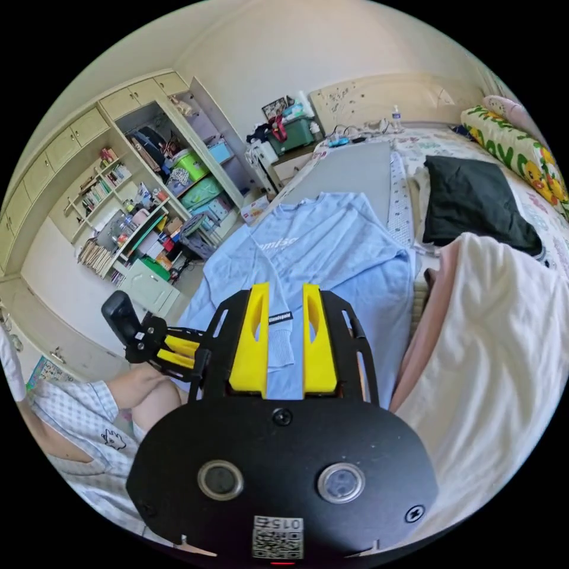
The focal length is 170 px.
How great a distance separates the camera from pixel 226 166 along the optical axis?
235.9cm

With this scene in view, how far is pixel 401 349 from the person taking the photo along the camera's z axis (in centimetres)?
21.9

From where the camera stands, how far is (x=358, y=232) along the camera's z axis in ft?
1.323

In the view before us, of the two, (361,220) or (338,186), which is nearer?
(361,220)

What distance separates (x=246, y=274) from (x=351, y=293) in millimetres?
319

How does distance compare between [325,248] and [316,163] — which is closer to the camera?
[325,248]

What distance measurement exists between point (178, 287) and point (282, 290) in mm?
2535

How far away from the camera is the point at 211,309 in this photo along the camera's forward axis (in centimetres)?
47.4

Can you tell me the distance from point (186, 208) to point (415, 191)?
8.766ft

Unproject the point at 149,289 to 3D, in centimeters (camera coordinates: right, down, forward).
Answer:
(-181.4, -3.4, 177.8)

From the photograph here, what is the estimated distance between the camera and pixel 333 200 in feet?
1.852

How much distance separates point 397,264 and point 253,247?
47.7 cm

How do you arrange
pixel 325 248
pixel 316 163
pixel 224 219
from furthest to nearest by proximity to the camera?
pixel 224 219
pixel 316 163
pixel 325 248

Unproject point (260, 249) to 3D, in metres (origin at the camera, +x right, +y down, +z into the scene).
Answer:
(-0.096, -0.148, 0.575)

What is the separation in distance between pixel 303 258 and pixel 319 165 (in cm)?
99.9

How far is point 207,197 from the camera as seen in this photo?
2.145 meters

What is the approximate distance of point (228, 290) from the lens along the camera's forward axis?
1.602 feet

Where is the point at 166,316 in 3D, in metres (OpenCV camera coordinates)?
(-1.676, 0.330, 1.971)

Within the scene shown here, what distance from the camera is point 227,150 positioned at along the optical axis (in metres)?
2.158

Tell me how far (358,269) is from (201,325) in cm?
44.5

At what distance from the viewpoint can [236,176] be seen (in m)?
2.564

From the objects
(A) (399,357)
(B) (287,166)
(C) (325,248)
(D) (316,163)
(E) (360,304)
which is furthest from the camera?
(B) (287,166)
